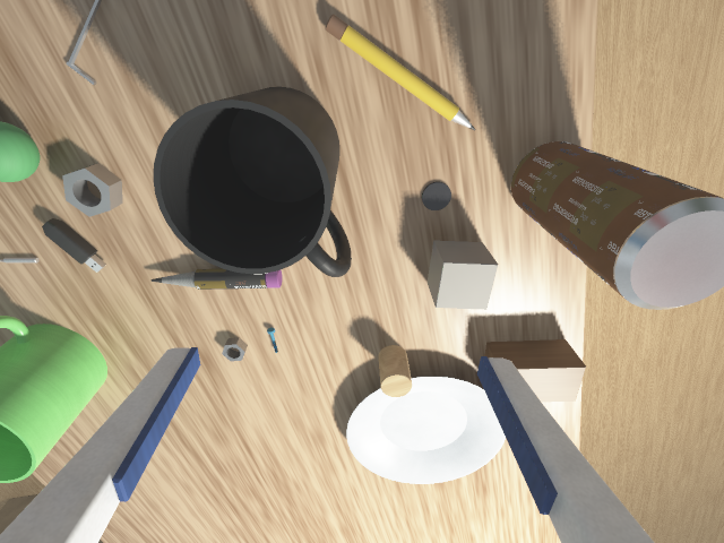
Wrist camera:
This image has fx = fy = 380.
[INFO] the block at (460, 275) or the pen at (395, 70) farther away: the block
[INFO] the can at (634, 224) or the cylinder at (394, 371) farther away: the cylinder
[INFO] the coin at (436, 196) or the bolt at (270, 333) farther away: the bolt
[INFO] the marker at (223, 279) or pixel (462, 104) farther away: the marker at (223, 279)
